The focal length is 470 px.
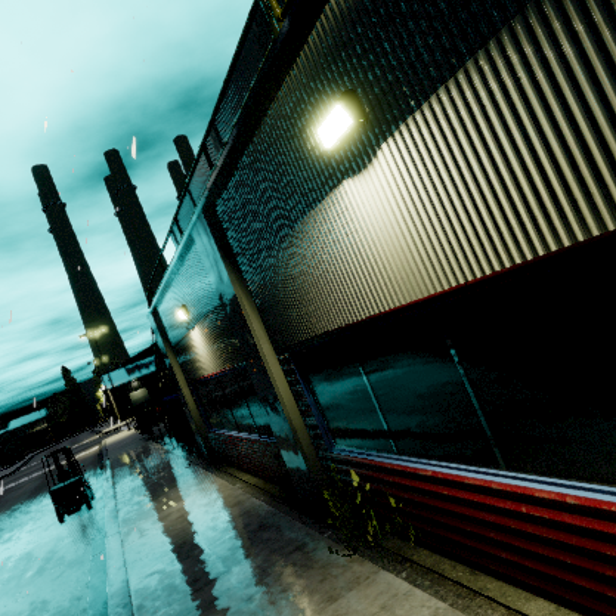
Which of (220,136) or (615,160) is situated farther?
(220,136)

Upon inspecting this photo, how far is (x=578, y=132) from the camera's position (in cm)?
255

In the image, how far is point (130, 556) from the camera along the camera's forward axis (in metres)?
8.27

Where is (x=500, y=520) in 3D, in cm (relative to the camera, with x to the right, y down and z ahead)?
(156, 177, 408)

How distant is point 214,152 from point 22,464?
204ft

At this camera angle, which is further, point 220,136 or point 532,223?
point 220,136

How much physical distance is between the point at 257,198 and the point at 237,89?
737 inches

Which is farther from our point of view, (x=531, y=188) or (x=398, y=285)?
(x=398, y=285)

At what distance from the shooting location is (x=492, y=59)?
2.79m

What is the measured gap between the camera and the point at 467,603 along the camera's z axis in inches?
168

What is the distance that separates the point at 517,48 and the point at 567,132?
53 cm

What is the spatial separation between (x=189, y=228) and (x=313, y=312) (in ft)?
10.8

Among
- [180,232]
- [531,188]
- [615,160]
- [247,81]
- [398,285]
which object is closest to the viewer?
[615,160]

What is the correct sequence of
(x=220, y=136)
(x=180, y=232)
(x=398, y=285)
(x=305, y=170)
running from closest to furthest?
(x=398, y=285)
(x=305, y=170)
(x=180, y=232)
(x=220, y=136)

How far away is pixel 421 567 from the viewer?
503 cm

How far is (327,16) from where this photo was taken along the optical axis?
3763mm

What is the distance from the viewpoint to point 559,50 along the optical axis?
2.49m

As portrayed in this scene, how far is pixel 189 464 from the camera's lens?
46.6ft

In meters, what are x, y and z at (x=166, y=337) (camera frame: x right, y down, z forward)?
(-4.45, 0.91, 14.24)

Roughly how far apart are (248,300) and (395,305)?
129 inches

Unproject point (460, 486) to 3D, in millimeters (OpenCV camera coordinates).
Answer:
(1335, 1605, 4381)

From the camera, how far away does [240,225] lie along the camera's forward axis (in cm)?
660

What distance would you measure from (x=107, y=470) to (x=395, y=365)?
20412 millimetres
